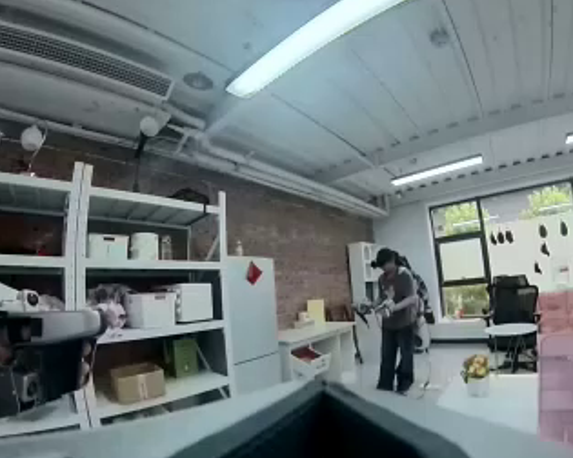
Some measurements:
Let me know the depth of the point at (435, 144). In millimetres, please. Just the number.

2855

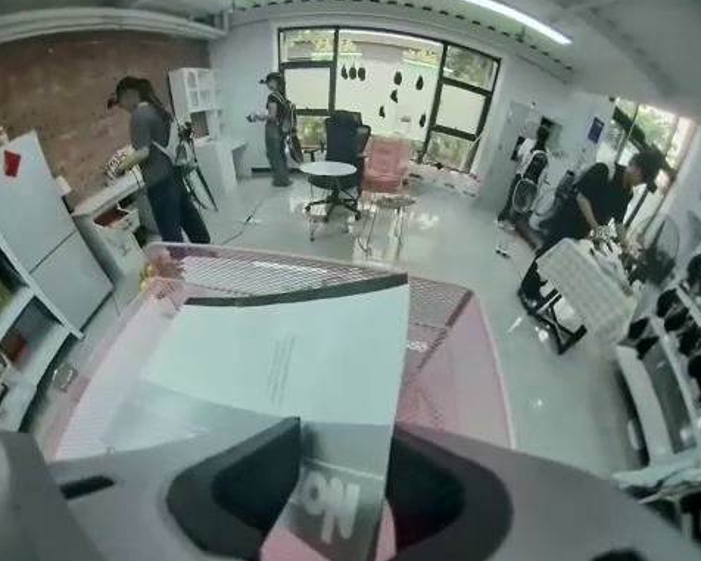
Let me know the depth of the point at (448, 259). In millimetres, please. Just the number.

2249

